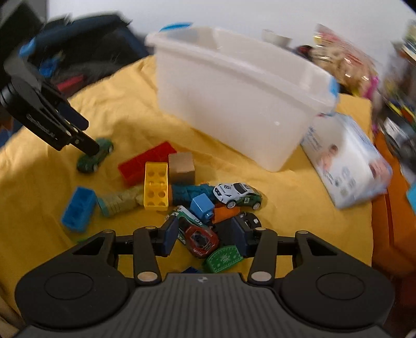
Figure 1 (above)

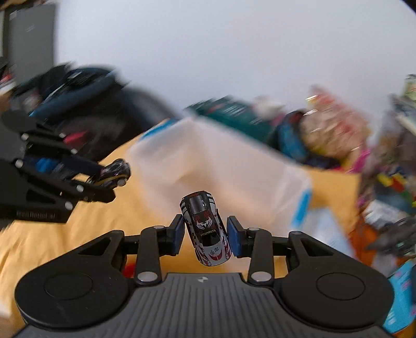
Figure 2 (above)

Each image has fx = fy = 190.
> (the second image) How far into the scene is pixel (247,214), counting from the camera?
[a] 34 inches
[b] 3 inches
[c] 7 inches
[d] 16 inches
d
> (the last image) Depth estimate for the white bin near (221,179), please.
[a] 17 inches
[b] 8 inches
a
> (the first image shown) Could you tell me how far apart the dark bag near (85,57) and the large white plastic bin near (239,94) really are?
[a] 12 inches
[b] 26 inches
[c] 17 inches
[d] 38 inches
d
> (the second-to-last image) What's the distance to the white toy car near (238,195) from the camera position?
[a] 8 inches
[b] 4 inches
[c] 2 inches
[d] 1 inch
a
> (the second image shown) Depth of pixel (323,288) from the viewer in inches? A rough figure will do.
2 inches
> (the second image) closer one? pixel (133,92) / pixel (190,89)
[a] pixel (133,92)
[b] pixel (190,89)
b
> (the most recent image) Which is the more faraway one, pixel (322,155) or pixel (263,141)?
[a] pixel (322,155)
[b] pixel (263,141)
b
